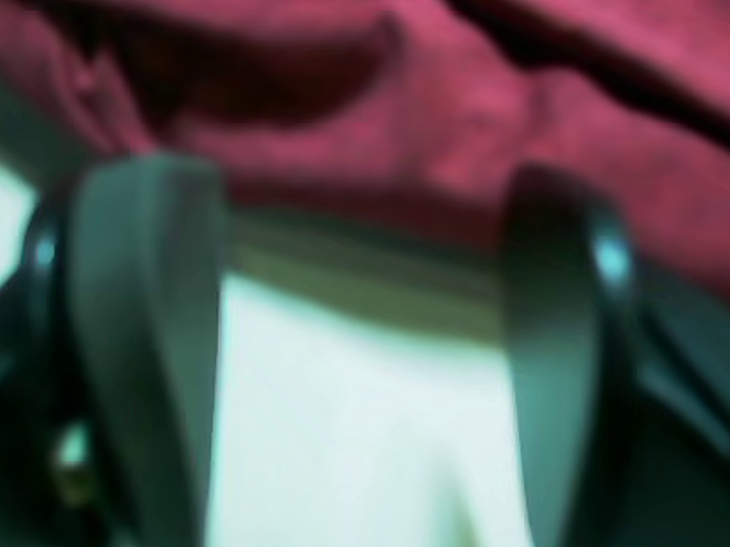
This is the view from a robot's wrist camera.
### Camera distance of pixel (727, 176)?
[a] 9.9 cm
[b] 15.4 cm
[b]

### Distance of pixel (254, 176) from the lens?
[a] 25.2 cm
[b] 15.5 cm
[c] 9.5 cm
[b]

### How far is it from pixel (308, 129) over to pixel (628, 408)?
[a] 3.9 cm
[b] 8.4 cm
[c] 18.2 cm
[d] 1.8 cm
[b]

### Let me know the depth of pixel (231, 539).
[a] 14.9 cm
[b] 10.3 cm
[c] 21.6 cm
[a]

### Need depth of pixel (324, 509) from the camera.
[a] 8.2 cm
[b] 4.5 cm
[c] 15.0 cm
[d] 27.5 cm
[c]

